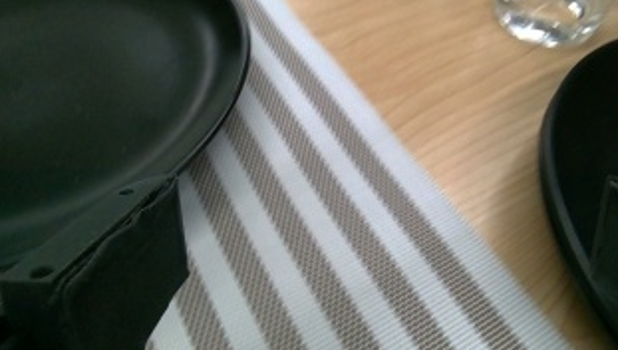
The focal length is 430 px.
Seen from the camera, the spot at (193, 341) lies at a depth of 6.2 inches.
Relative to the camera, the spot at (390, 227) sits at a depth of 7.0 inches.
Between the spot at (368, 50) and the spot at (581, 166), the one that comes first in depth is the spot at (581, 166).
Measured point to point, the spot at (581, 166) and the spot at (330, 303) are 4.6 inches apart.
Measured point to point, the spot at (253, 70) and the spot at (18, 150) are 4.4 inches apart.
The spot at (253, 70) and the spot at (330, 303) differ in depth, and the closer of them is the spot at (330, 303).
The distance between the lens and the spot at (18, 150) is 7.9 inches.
